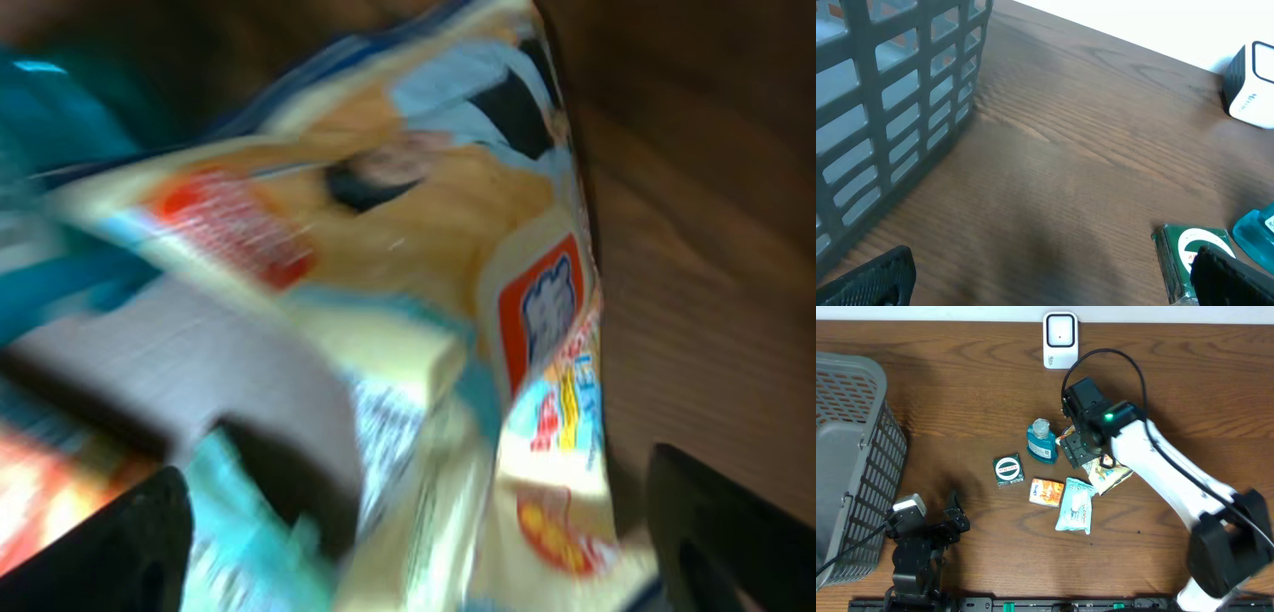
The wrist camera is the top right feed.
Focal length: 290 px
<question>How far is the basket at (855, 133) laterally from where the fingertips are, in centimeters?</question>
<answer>Left 9.0 cm.</answer>
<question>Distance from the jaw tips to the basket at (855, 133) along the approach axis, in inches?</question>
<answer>About 2.1 in.</answer>
